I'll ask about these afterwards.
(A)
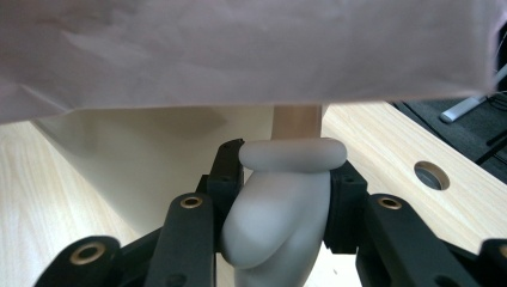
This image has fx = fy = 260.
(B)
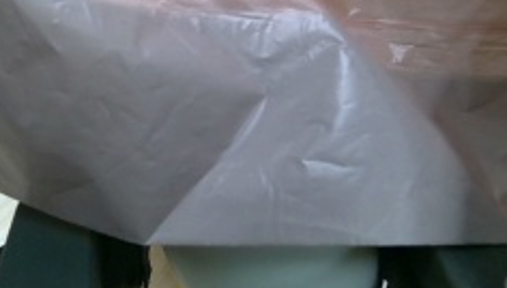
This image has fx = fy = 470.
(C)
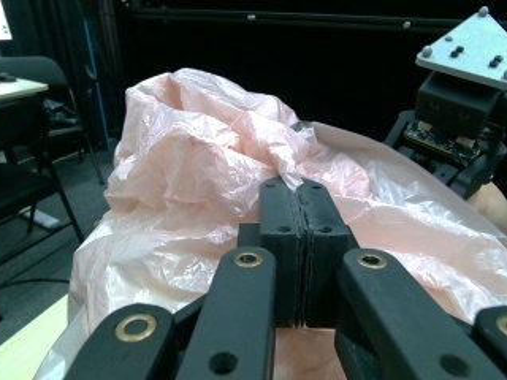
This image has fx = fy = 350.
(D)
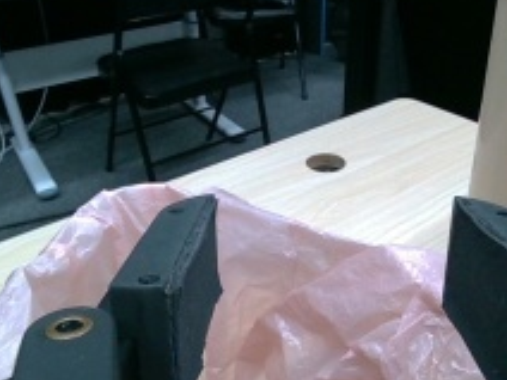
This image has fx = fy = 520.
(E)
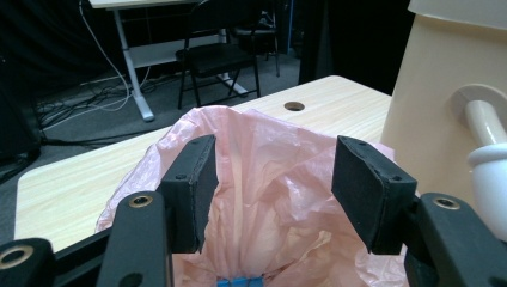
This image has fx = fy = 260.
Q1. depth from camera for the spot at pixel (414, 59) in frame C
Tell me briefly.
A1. Around 105 centimeters.

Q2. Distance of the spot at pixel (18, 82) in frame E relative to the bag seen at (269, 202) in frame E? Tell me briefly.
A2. Roughly 193 centimeters in a straight line.

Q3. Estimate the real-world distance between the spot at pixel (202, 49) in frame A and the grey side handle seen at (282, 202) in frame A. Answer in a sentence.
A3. The distance is about 5 centimeters.

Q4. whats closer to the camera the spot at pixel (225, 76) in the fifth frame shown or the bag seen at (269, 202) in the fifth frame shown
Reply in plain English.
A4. Looks like the bag seen at (269, 202) in the fifth frame shown.

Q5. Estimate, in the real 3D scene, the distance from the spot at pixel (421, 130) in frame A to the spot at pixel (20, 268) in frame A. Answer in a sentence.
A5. I get 55 centimeters.

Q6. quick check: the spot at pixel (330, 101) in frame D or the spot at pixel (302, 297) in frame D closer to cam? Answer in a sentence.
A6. The spot at pixel (302, 297) in frame D is nearer.

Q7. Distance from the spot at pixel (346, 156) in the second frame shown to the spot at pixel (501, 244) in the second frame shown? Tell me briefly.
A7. Around 3 centimeters.

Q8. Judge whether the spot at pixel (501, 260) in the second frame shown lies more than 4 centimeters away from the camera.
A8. Yes.

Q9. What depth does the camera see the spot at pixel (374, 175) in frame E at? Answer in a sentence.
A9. It's about 8 centimeters away.

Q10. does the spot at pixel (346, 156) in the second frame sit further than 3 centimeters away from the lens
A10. Yes.

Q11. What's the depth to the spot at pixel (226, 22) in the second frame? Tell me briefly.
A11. About 6 centimeters from the camera.

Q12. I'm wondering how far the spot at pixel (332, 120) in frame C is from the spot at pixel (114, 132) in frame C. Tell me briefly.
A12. Roughly 191 centimeters in a straight line.

